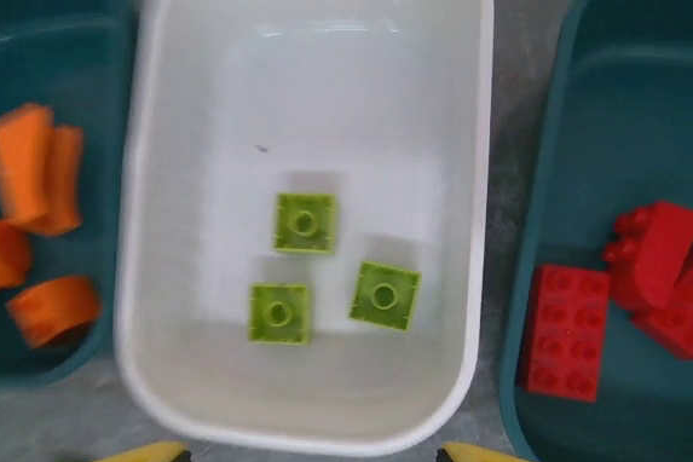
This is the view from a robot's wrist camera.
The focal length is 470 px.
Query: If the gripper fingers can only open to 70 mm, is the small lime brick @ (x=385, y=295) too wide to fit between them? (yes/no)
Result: No.
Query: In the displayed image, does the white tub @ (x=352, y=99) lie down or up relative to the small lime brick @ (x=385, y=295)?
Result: Up.
